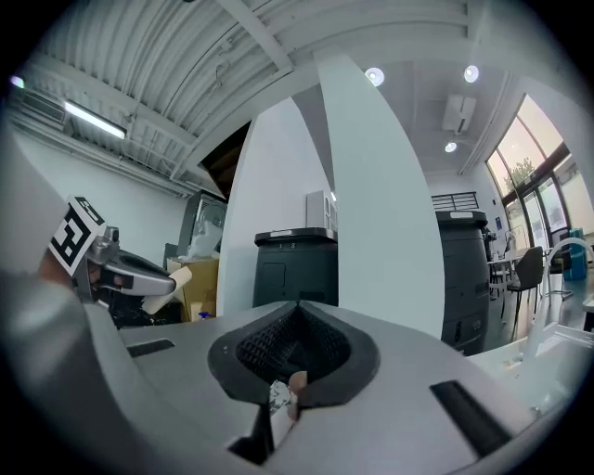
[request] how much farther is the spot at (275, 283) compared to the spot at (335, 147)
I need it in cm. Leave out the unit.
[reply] 36.9
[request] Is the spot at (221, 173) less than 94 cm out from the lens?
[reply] No.
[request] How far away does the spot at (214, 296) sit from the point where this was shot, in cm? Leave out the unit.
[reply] 85.9
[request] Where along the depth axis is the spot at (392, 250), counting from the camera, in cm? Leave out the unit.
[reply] 24.9
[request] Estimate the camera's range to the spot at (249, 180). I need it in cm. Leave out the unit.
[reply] 109.4
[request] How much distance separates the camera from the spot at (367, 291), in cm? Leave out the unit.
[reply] 25.5
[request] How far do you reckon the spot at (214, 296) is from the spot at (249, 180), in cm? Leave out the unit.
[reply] 93.5
